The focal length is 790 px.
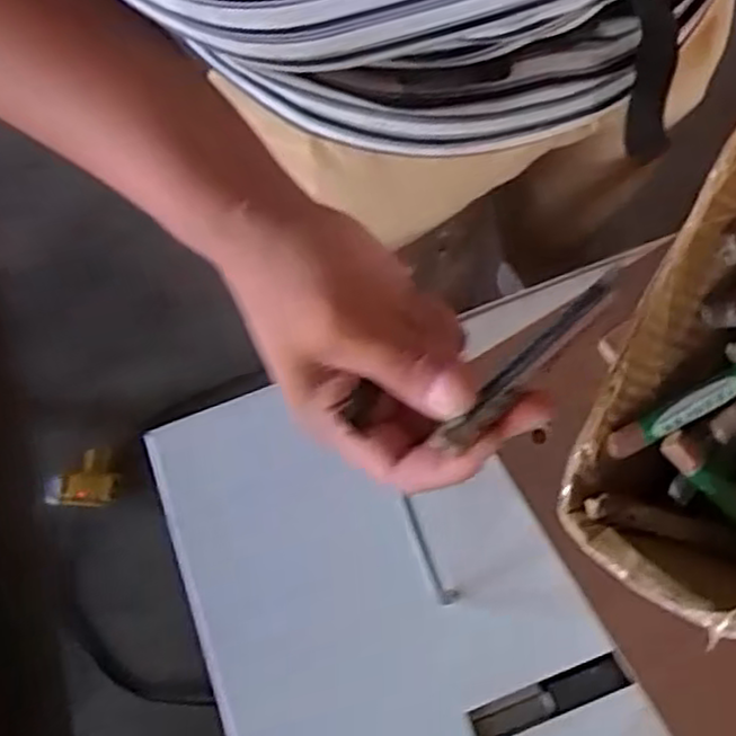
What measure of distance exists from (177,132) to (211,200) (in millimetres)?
37

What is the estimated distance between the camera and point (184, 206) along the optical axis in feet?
1.160

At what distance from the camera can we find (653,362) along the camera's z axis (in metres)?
0.329

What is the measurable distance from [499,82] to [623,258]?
0.197 metres

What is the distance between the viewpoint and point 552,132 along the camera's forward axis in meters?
0.444

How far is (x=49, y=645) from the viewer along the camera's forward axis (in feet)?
3.887

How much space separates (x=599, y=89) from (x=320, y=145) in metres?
0.163

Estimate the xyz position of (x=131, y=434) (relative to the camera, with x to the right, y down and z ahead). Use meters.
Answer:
(-0.374, 0.109, 1.419)

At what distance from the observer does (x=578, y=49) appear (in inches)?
15.38

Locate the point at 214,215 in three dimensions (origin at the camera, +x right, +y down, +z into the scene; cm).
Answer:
(-5.9, -6.3, 34.4)

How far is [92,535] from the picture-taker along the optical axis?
1.288m

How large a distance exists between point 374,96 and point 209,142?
0.101 m

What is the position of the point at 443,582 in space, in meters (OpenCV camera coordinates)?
(0.050, 0.133, 0.489)

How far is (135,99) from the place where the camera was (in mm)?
360

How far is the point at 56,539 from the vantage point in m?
1.237

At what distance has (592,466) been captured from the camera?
33.9 cm
